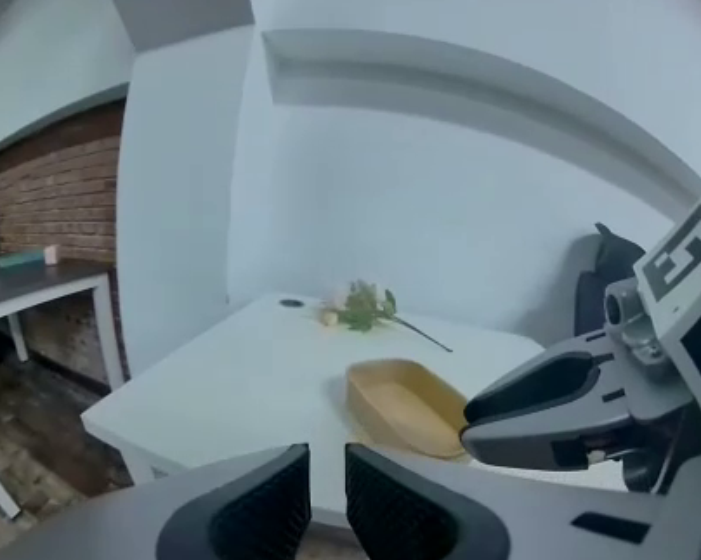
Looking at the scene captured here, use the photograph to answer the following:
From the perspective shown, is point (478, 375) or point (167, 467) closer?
point (167, 467)

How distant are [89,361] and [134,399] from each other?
54.01 inches

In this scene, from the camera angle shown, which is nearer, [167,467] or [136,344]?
[167,467]

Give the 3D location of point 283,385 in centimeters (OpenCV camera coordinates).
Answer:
(-8.6, 13.7, 31.7)

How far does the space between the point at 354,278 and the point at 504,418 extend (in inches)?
26.85

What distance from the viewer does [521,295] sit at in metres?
0.782

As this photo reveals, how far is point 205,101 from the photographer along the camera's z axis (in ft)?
1.833

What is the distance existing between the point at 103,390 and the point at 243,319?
1.271 meters

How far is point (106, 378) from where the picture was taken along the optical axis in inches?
38.12

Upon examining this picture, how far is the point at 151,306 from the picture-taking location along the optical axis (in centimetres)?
66.5

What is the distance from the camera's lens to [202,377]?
296mm

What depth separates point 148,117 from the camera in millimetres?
571

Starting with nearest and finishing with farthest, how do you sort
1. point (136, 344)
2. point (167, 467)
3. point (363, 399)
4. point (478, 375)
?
point (167, 467), point (363, 399), point (478, 375), point (136, 344)

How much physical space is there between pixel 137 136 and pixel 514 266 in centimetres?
117.9

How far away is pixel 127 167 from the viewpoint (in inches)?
23.58

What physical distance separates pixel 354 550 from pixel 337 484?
837 mm

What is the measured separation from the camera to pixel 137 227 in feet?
2.054

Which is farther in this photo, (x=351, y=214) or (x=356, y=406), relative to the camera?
(x=351, y=214)

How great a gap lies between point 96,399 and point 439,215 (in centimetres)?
180.1

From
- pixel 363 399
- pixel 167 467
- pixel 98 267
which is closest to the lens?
pixel 167 467

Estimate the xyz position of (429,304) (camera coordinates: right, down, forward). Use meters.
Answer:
(0.245, 0.072, 0.804)

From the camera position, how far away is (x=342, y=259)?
2.609ft

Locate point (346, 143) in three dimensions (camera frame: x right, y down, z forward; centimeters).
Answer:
(-0.8, -40.0, 73.7)
